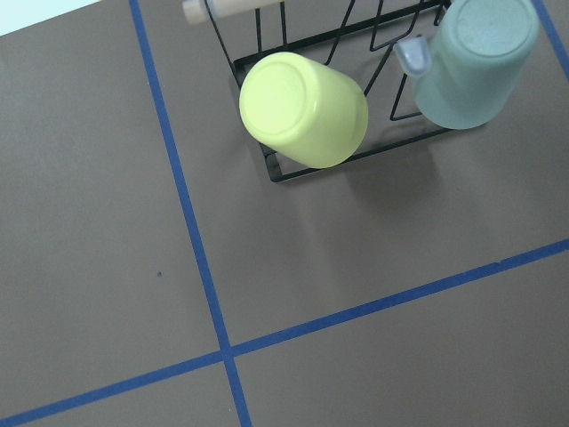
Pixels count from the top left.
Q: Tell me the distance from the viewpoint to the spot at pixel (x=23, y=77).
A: Somewhere near 0.456 m.
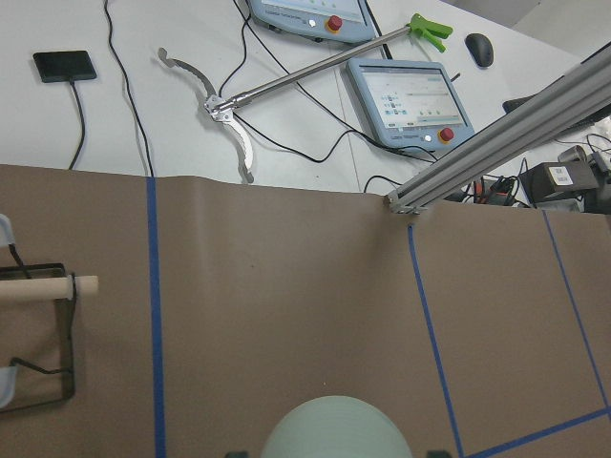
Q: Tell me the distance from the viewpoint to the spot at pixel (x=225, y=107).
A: Somewhere near 0.741 m.
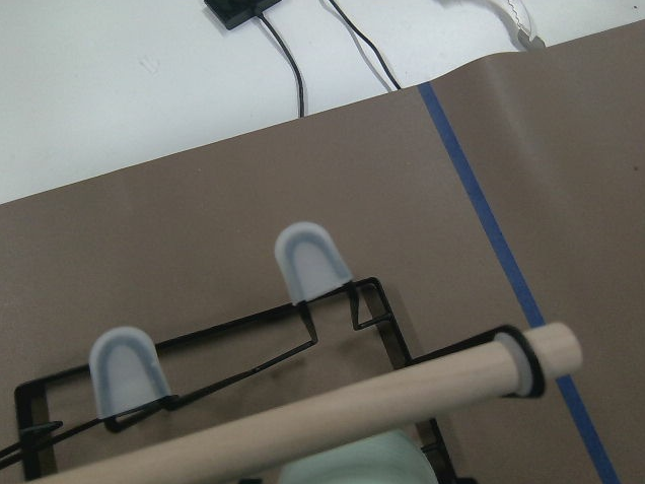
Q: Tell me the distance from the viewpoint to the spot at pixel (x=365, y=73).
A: Somewhere near 0.489 m.
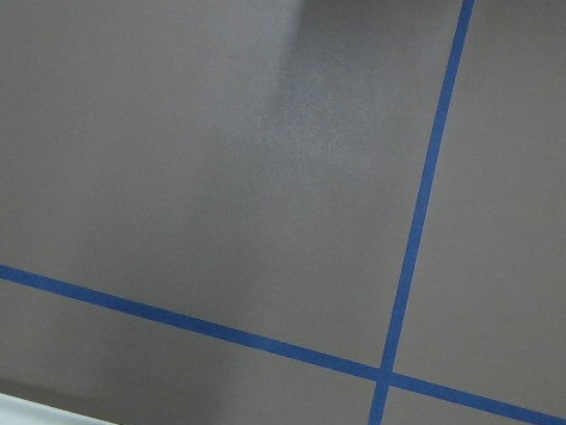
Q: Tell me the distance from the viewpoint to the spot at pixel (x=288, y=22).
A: Somewhere near 0.486 m.
